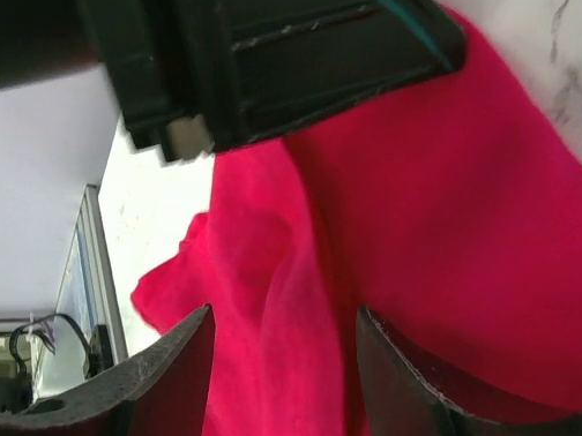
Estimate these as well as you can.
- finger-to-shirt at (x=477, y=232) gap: 6.5 cm
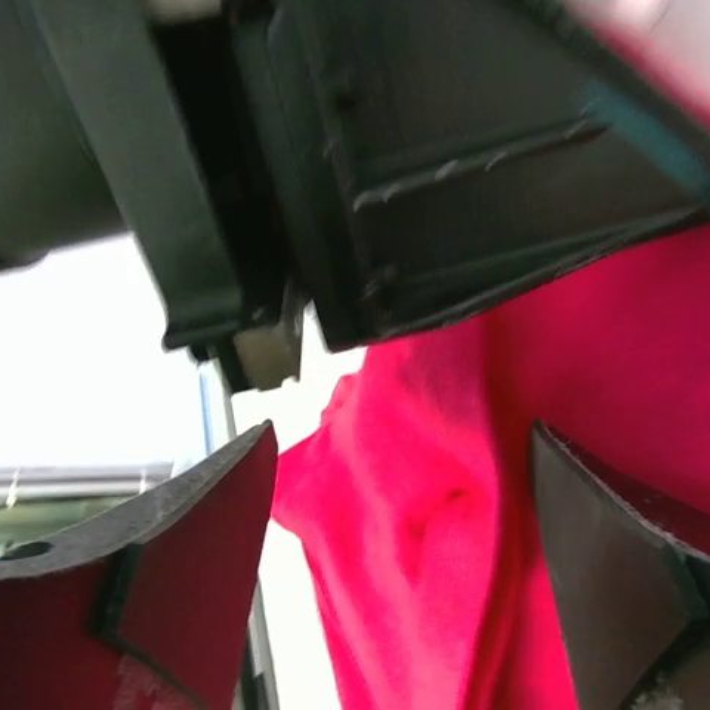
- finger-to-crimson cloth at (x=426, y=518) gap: 4.6 cm
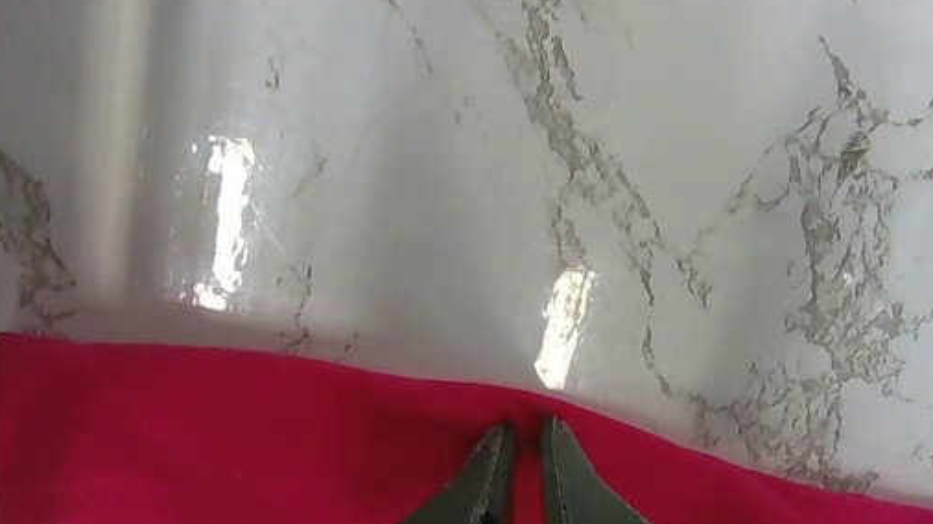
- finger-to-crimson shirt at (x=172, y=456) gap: 6.7 cm
